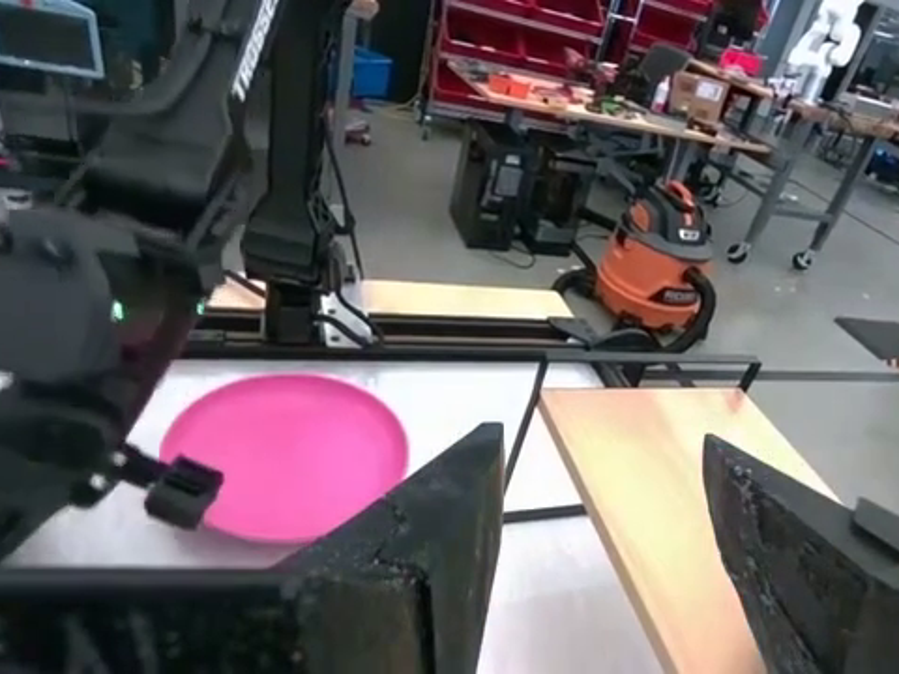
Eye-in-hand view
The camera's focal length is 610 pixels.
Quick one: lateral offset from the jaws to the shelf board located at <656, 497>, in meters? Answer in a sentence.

The lateral shift required before the jaws line up with the shelf board located at <656, 497> is 0.067 m right.

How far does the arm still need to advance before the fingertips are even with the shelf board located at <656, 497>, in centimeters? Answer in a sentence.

In the pointing direction, the distance still to close between the jaws and the shelf board located at <656, 497> is 23.5 cm.

